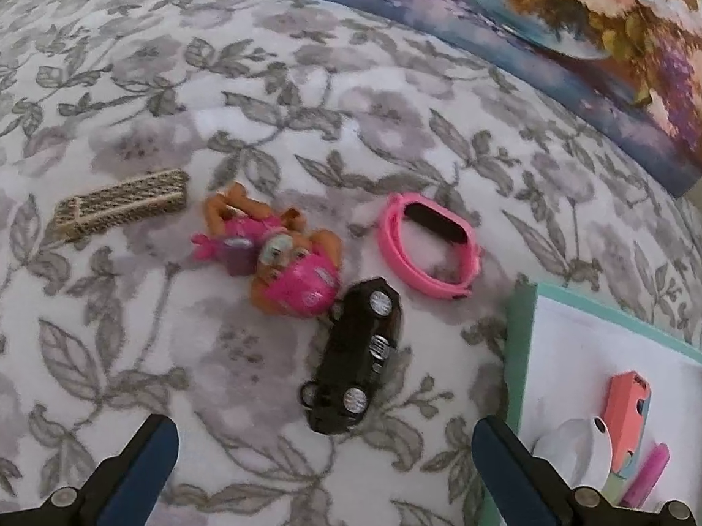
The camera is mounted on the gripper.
1. Which is safer from a crop that removes the top part of the photo, the black toy car or the pink watch?
the black toy car
2. If y grows downward from the top of the photo, does the pink watch have a bigger y than the black toy car?
no
